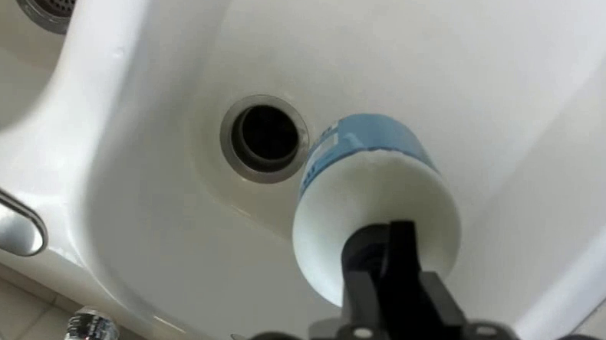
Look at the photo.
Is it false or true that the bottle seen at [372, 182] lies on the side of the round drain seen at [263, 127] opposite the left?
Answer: True.
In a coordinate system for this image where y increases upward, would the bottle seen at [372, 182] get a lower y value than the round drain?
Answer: Yes.
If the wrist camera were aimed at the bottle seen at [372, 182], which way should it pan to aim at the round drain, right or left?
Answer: Left.
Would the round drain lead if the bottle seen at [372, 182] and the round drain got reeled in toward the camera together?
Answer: No.
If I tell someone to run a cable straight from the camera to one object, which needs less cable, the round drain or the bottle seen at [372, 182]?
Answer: The bottle.
